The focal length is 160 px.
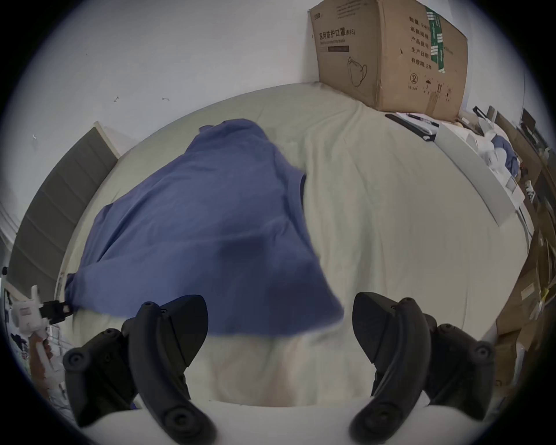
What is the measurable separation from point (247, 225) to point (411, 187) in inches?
10.16

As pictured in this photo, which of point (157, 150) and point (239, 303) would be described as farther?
point (157, 150)

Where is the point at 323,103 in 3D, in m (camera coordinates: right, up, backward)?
(0.151, 0.390, -0.437)

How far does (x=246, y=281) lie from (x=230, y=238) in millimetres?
58

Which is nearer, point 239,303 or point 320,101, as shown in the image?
point 239,303

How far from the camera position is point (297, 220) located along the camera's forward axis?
0.647 ft

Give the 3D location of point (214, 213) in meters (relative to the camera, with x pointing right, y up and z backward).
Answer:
(-0.092, 0.014, -0.231)

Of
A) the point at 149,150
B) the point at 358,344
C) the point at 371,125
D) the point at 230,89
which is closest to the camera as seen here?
the point at 358,344

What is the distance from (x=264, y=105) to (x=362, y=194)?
1.687ft

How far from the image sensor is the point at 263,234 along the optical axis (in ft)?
0.64

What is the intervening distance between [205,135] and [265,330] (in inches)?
14.90

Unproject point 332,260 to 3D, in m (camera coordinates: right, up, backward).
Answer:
(0.059, -0.040, -0.168)

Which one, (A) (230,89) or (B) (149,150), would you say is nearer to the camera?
(B) (149,150)

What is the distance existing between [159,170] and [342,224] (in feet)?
1.42

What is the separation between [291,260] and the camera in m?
0.17

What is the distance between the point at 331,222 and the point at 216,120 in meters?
0.57

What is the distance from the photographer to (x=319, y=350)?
0.397 ft

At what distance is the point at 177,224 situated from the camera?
237 millimetres

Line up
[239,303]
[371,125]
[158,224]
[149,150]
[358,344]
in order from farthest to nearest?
[149,150] → [371,125] → [158,224] → [239,303] → [358,344]

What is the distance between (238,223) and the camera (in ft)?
0.69

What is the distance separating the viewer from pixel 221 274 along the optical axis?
17.7 centimetres

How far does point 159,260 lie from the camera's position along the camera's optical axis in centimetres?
20.0

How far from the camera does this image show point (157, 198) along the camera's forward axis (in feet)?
0.96
